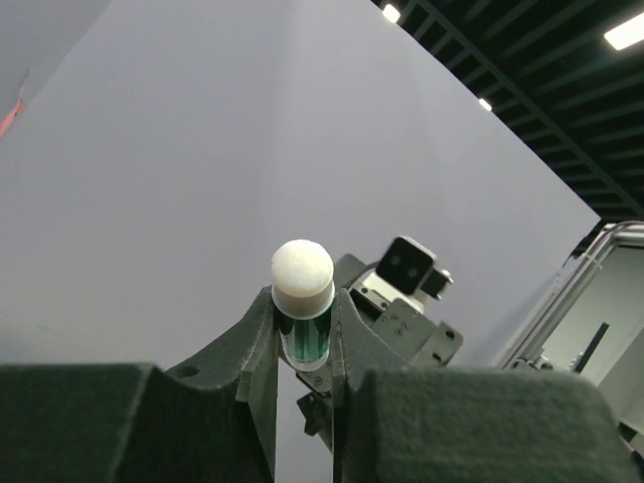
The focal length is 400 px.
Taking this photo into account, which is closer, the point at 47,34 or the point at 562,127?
the point at 47,34

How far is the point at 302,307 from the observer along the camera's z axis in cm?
11.9

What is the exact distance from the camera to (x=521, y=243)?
0.815m

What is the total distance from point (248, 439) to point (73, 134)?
80.8cm

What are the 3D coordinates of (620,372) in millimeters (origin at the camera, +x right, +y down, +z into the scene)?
(2020, 866, 2670)

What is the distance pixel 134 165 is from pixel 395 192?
0.493m

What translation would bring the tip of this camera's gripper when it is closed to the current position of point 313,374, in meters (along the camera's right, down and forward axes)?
(-0.002, 0.070, 0.124)

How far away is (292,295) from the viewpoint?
115 millimetres

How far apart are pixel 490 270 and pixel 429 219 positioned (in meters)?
0.172

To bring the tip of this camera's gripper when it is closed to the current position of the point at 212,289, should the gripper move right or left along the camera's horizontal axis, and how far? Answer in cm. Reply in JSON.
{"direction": "left", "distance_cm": 21.0}

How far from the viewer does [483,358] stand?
83.7cm

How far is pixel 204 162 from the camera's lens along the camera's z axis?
0.730 metres

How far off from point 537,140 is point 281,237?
261.1 centimetres

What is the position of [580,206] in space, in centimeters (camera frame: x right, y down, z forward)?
(53.4, -8.3, 81.9)

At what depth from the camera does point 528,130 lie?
8.876 ft

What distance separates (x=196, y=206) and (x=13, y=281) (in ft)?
1.191

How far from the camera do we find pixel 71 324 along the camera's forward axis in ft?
2.419

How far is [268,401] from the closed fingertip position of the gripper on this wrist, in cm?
6.3

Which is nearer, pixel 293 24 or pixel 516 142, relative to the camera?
pixel 293 24

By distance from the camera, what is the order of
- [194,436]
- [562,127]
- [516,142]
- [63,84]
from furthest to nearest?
1. [562,127]
2. [516,142]
3. [63,84]
4. [194,436]

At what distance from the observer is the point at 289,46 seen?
0.721 m

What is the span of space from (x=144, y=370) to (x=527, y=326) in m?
0.926

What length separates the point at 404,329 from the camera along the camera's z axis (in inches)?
12.13

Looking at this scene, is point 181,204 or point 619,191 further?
point 619,191

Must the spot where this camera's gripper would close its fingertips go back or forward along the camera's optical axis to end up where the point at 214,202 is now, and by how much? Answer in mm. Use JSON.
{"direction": "forward", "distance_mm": 591}

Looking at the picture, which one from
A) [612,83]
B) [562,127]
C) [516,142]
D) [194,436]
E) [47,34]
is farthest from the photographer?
[562,127]

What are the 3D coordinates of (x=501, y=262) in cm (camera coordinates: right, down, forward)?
(36.5, 3.3, 81.5)
